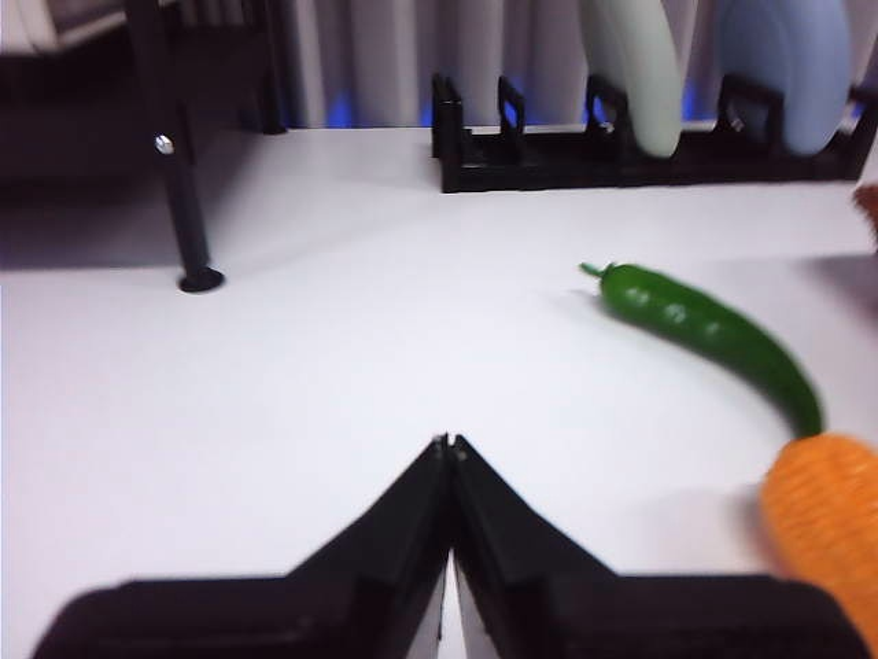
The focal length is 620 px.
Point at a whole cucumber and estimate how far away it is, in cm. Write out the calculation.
Position in the image: (712, 338)
Endpoints: (605, 266), (824, 410)
Apparent size = √((824 − 605)² + (410 − 266)²) = 262 px
Real size ≈ 13.8 cm
Distance = focal length × real size ÷ apparent size = 620 × 13.8 ÷ 262 = 32.7 cm
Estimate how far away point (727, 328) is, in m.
0.331
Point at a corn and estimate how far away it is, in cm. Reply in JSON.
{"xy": [832, 530], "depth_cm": 19.9}
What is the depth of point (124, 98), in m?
0.350
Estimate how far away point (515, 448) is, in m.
0.287
